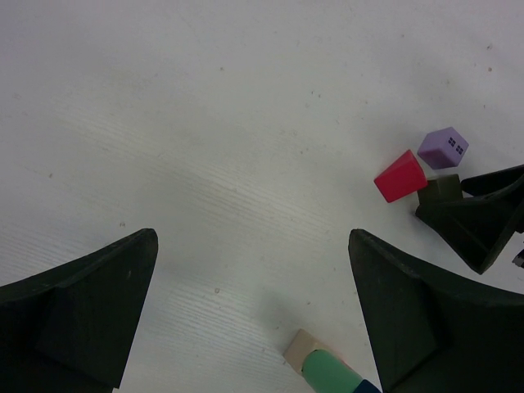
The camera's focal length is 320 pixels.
> Which side of the image, right or left, is farther from the red block at (403, 179)?
left
> Is the strip of image to the left of the dark olive cube at (443, 188) wider than the strip to its right?
yes
> After a quarter turn counterclockwise, is the tan block at (304, 343) above or below the dark olive cube at (443, 188)?
below
> From the camera's angle, does the red block at (403, 179) head right if it's pushed away from the tan block at (304, 343)?
yes
> If the frame stays fixed, which way must the picture move to put the purple cube at (443, 149) in the centre, left or right?
left
> Which has less clearance from the photo's bottom edge, the tan block at (304, 343) or the dark olive cube at (443, 188)?
the tan block
